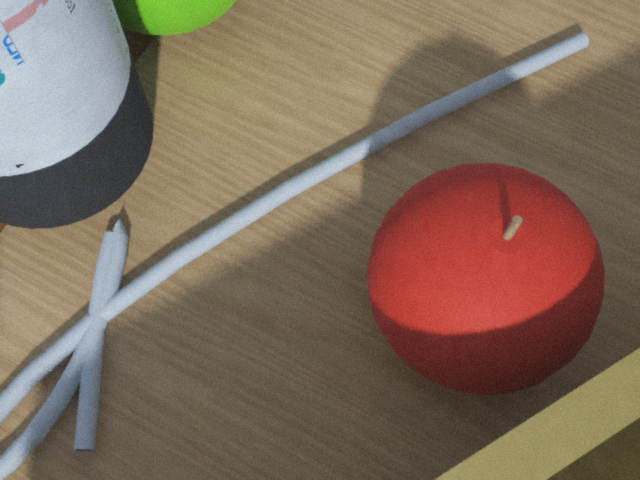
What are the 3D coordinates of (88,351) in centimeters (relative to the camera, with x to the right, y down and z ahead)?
(-7.5, 3.6, 24.4)

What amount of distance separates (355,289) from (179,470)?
83mm

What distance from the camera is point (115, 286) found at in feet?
0.83

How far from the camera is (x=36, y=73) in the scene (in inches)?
7.78

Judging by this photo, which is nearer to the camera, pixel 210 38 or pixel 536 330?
pixel 536 330

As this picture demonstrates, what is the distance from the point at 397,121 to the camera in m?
0.28

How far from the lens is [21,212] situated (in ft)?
0.84

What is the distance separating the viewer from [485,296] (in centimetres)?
19.5

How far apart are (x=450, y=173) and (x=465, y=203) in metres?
0.02

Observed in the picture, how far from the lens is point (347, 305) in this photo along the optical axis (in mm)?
258

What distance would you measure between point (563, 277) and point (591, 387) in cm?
3.5

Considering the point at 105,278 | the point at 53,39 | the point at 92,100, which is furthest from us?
the point at 105,278

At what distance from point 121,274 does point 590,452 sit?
6.46 inches

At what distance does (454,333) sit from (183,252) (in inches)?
4.07

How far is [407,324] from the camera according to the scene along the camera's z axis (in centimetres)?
20.7

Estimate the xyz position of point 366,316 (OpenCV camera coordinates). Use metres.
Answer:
(0.016, 0.026, 0.256)

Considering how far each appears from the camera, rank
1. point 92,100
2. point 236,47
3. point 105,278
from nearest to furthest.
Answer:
point 92,100 < point 105,278 < point 236,47

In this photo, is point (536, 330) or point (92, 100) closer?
point (536, 330)

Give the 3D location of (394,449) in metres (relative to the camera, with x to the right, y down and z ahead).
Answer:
(0.024, 0.067, 0.239)

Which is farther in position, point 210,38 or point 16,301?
point 210,38

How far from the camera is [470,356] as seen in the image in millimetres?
201

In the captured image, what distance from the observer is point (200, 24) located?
0.28m

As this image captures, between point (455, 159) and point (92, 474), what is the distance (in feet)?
0.55
